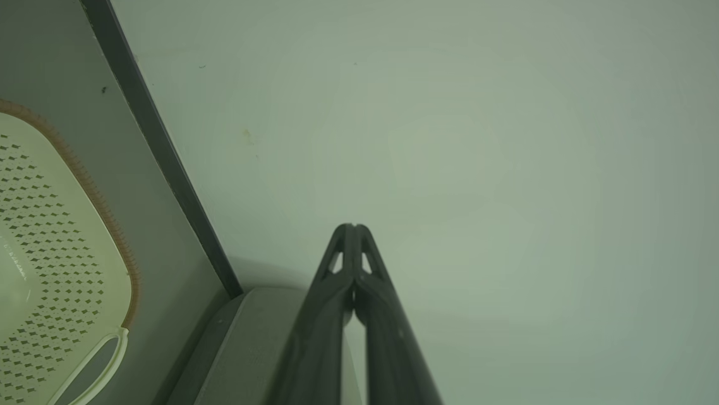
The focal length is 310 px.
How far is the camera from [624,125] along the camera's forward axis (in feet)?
1.648

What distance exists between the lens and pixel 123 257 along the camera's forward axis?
34.7cm

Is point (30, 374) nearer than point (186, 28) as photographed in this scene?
Yes

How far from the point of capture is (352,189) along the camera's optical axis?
23.69 inches

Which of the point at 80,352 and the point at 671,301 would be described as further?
the point at 671,301

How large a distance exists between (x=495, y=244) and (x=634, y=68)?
1.206ft

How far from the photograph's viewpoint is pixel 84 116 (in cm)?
46.3

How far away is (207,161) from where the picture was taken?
583 mm

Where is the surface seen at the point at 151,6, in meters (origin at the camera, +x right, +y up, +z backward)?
(-0.314, 0.297, -0.452)

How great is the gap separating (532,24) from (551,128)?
0.166 m

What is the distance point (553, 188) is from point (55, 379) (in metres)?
0.799

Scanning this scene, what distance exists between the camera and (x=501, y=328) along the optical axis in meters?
0.743

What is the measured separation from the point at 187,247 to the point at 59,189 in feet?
1.143

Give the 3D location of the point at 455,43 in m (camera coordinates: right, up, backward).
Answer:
(0.144, 0.236, -0.468)

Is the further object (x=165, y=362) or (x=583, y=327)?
(x=583, y=327)

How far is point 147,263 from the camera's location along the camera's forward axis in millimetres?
563

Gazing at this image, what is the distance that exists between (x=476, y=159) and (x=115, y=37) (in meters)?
0.639

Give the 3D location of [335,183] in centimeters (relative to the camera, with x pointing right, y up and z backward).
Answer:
(-4.6, 3.6, -59.8)

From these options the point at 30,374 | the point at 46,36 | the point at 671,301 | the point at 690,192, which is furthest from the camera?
the point at 671,301

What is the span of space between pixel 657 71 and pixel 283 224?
2.250 ft

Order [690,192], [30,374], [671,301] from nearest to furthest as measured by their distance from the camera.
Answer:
1. [30,374]
2. [690,192]
3. [671,301]

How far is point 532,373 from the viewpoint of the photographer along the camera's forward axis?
2.658 ft

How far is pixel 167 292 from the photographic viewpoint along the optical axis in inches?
23.56
